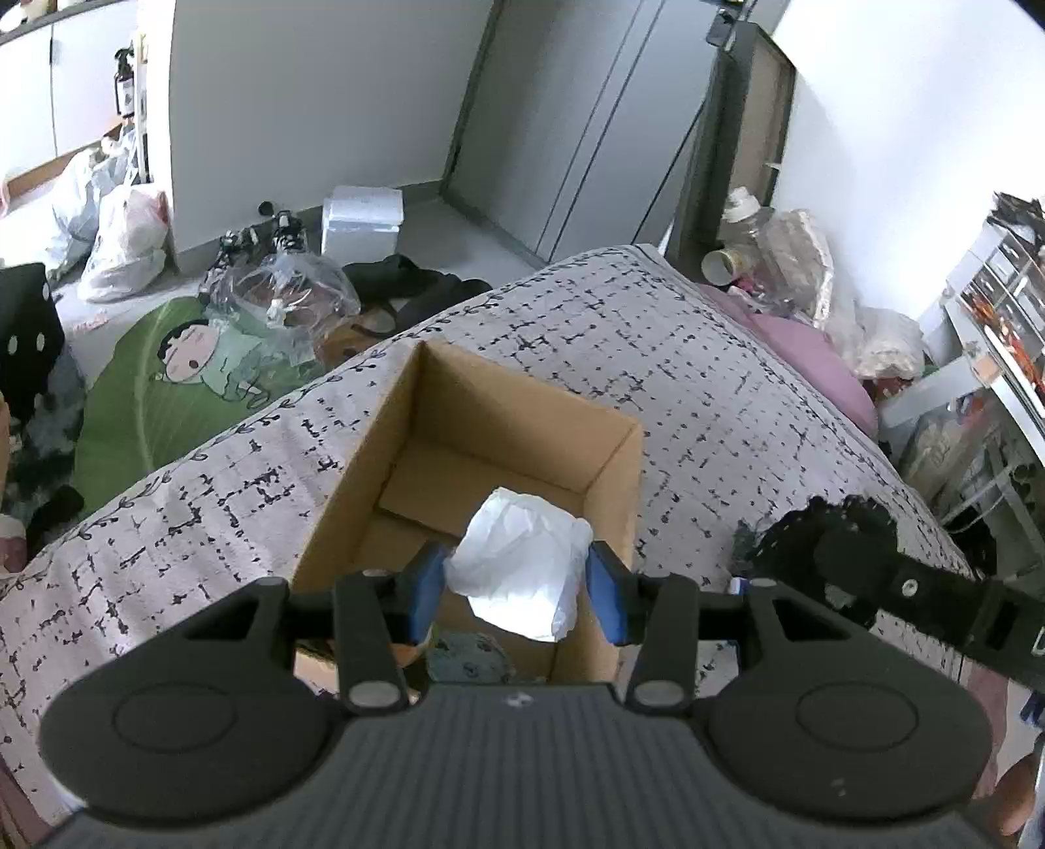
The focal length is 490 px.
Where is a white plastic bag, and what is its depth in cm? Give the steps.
Pixel: (516, 564)
Edge pixels: (494, 624), (554, 505)
Apparent span = √((554 − 494)² + (624 − 505)²) = 133 px
Physical span ≈ 4.0 cm
Distance = focal length × physical span ÷ apparent span = 490 × 4.0 ÷ 133 = 14.7 cm
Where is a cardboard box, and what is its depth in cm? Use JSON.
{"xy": [462, 426], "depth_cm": 34.1}
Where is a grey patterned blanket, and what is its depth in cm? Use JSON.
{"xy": [742, 440], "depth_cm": 47.0}
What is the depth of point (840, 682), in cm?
5.3
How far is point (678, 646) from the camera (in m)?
0.071
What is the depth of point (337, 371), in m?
0.380
